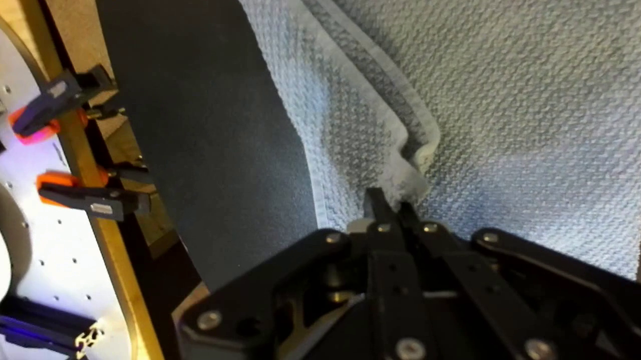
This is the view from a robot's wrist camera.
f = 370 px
Distance (the spot at pixel (394,306), the towel at (525,100)) = 6.2 inches.
the spot at pixel (234,118) ↔ the spot at pixel (204,149) distance = 1.3 inches.
the towel at (525,100) depth = 7.6 inches.
depth to the spot at pixel (394,306) = 3.3 inches.
closer to viewer the spot at pixel (395,269) vs the spot at pixel (81,162) = The spot at pixel (395,269).
distance to the spot at pixel (204,149) minus distance to the spot at pixel (518,117) = 2.7 inches.
closest between the spot at pixel (234,118) and the spot at pixel (60,180) = The spot at pixel (234,118).
3D distance between the spot at pixel (395,269) and the spot at pixel (60,180) = 12.5 inches.
